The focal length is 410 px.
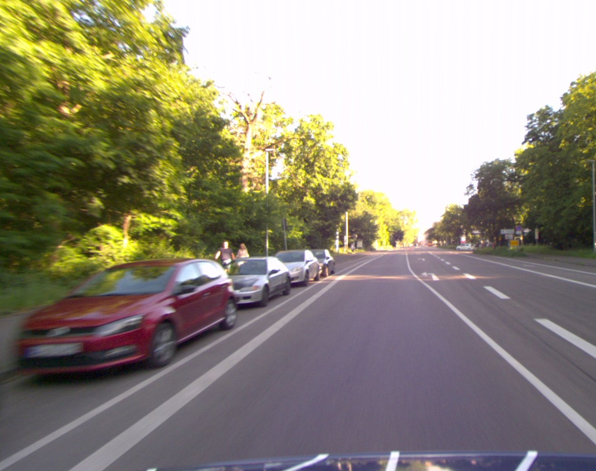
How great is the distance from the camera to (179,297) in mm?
6508

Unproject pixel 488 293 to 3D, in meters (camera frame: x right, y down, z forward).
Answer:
(5.86, 1.80, 11.52)

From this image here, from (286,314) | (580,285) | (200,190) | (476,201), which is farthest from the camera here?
(476,201)

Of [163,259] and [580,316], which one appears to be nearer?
[580,316]

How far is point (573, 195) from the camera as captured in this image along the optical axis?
113 feet

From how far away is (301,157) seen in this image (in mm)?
55355

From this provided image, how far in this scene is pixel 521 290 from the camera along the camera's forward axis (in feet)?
39.2

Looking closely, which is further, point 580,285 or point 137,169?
point 137,169

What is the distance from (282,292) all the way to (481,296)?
6.10 metres

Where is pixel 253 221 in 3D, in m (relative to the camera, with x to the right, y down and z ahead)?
(-2.73, -0.94, 29.70)

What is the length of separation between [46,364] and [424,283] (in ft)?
43.4

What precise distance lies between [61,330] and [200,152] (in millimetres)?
23805

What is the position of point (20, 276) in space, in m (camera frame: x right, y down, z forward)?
(-7.35, 1.17, 13.42)

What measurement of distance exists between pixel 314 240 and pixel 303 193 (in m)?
7.07

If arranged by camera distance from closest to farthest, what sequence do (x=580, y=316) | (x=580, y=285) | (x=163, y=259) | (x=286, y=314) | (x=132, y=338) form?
(x=132, y=338) → (x=580, y=316) → (x=286, y=314) → (x=580, y=285) → (x=163, y=259)

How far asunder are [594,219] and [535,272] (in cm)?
2085

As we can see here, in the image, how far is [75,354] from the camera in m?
5.28

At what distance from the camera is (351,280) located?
63.2 feet

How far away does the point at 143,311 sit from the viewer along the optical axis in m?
6.02

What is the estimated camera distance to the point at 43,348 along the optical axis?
542cm

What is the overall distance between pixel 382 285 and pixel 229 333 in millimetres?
8915

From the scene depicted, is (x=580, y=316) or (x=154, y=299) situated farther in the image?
(x=580, y=316)

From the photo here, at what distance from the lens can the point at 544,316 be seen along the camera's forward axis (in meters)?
7.68
